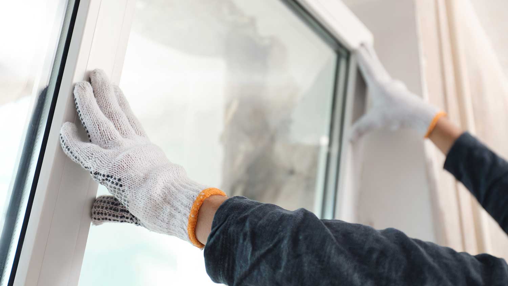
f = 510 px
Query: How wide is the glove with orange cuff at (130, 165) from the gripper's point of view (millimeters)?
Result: 100 millimeters
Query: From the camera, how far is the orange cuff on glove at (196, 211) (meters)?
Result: 0.554 meters
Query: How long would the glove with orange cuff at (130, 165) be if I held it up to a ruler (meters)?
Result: 0.222 meters
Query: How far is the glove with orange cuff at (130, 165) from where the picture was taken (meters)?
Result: 0.553 meters
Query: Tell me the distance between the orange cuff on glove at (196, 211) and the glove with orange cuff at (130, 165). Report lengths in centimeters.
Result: 8.7 centimeters
